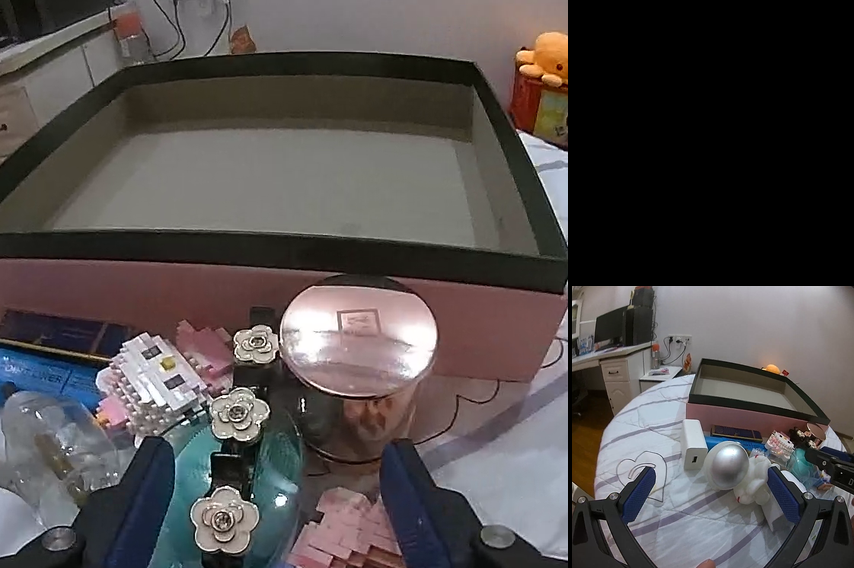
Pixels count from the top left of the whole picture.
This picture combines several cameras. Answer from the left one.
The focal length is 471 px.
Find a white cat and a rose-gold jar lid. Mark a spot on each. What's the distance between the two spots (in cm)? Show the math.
White cat: at (151, 385), depth ≈ 15.4 cm
Rose-gold jar lid: at (358, 336), depth ≈ 13.0 cm
Difference across the image ≈ 6.7 cm
Depth difference = 15.4 - 13.0 = 2.4 cm
Total distance = √(difference across the image² + depth difference²) = √(6.7² + 2.4²) = 7.1 cm
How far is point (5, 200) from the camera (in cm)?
23.7
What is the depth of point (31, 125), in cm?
93.8
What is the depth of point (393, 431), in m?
0.140
